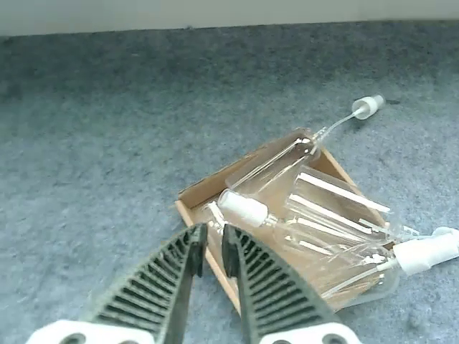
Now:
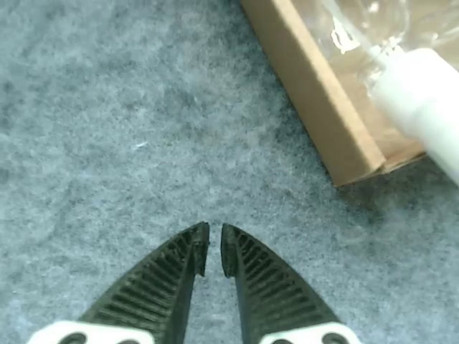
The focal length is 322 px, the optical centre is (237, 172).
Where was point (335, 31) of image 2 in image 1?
hidden
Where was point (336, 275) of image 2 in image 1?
out of view
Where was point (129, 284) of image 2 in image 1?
on the gripper
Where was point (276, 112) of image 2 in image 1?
[228, 313]
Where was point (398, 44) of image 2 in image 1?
hidden
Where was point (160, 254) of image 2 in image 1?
on the gripper
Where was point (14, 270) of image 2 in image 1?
out of view
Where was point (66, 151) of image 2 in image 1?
out of view
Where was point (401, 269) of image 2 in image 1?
out of view
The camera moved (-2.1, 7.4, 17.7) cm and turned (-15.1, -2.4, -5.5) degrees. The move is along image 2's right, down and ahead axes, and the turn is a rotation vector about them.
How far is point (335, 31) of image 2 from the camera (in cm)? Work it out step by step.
Same point in image 1: hidden, so can't triangulate
Depth ≈ 14.7 cm
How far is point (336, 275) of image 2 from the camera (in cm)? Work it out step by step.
Same point in image 1: out of view, so can't triangulate
Depth ≈ 13.5 cm
